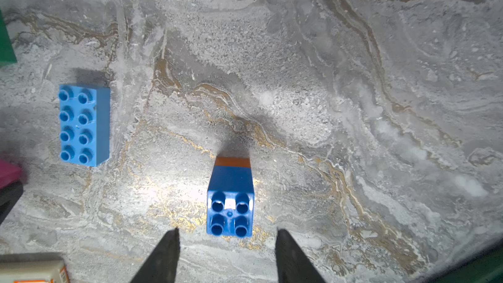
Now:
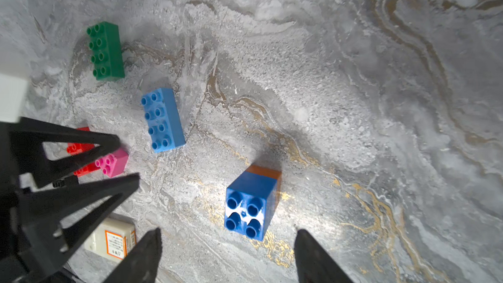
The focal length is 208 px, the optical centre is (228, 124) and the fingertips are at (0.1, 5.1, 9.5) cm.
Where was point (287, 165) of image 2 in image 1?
[255, 151]
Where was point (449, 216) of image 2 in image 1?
[381, 171]
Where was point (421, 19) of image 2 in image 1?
[364, 6]
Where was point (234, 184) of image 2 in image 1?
[212, 183]
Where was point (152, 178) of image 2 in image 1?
[84, 195]
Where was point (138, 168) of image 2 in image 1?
[59, 187]
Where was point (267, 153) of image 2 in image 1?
[234, 142]
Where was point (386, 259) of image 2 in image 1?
[340, 215]
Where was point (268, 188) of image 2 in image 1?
[249, 180]
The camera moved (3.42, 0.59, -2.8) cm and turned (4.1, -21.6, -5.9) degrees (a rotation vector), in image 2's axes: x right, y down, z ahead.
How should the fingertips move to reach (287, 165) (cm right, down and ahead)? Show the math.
In image 1: (255, 151)
Lens distortion: small
Without the rotation = (255, 151) rotated by (-4.1, 21.6, 5.9) degrees = (340, 179)
Parallax in x = 340 − 287 = 53 px
Pixels from centre = 340 − 228 = 112 px
Depth = (focal length × move right − pixels from centre × move ahead) / parallax = (208 × 3.42 − 112 × (-2.8)) / 53 = (711.36 − (-313.6)) / 53 = 1024.96 / 53 = 19.3 cm
Right of the camera ≈ 5.5 cm
Down from the camera ≈ 3.5 cm
Offset = (right, down, depth) − fingertips = (5.5, 3.5, 19.3) − (0.1, 5.1, 9.5) = (5.4, -1.6, 9.8) cm
Between the fingers? no
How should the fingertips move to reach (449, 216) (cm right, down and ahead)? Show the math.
In image 1: (381, 171)
Lens distortion: small
Without the rotation = (381, 171) rotated by (-4.1, 21.6, 5.9) degrees = (557, 246)
Parallax in x = 557 − 449 = 108 px
Pixels from centre = 557 − 228 = 329 px
Depth = (focal length × move right − pixels from centre × move ahead) / parallax = (208 × 3.42 − 329 × (-2.8)) / 108 = (711.36 − (-921.2)) / 108 = 1632.56 / 108 = 15.1 cm
Right of the camera ≈ 16.1 cm
Down from the camera ≈ 6.3 cm
Offset = (right, down, depth) − fingertips = (16.1, 6.3, 15.1) − (0.1, 5.1, 9.5) = (16.0, 1.2, 5.6) cm
Between the fingers? no
